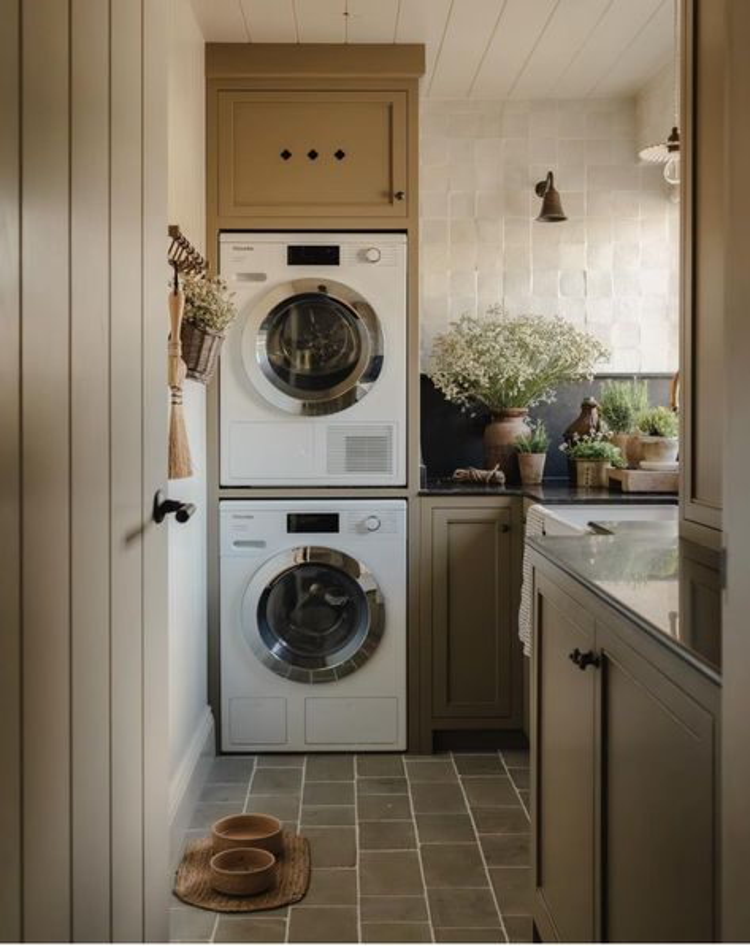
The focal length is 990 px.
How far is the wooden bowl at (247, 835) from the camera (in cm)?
285.6
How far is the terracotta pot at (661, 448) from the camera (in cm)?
380.1
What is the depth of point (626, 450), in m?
4.055
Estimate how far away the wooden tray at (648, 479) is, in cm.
368.6
